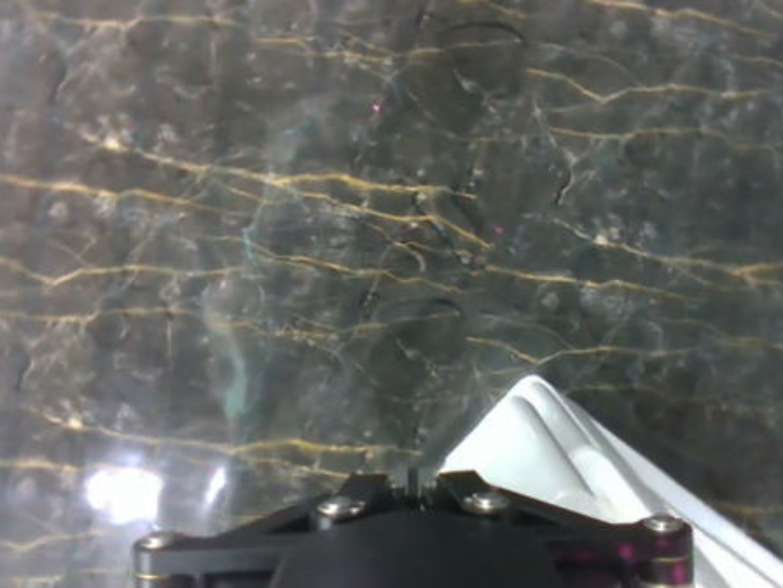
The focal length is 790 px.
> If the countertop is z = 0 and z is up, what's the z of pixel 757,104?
0 millimeters
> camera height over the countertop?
399 millimeters
